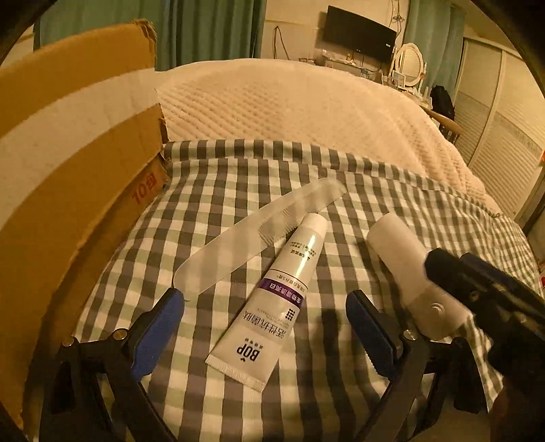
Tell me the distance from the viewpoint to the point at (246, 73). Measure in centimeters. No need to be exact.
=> Looking through the camera, the point at (246, 73) is about 27 centimeters away.
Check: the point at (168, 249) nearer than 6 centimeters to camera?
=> Nope
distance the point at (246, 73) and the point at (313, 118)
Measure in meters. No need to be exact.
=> Going straight from the point at (246, 73) to the point at (313, 118) covers 0.15 meters.
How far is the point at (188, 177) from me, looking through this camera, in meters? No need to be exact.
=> Along the camera's viewing axis, the point at (188, 177) is 0.18 meters out.
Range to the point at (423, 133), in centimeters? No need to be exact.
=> The point at (423, 133) lies at roughly 29 centimeters from the camera.
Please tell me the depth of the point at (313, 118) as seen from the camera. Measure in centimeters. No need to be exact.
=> The estimated depth of the point at (313, 118) from the camera is 23 centimeters.
